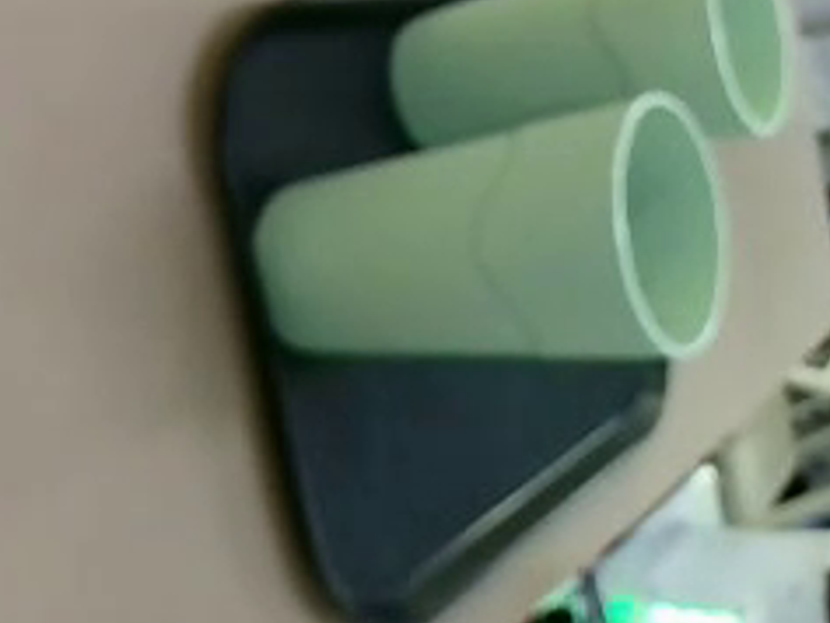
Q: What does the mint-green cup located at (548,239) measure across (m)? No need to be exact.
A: My estimate is 0.07 metres.
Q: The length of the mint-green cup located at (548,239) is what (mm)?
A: Approximately 169 millimetres.
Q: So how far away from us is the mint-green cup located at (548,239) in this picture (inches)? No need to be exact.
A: It's about 16 inches away.
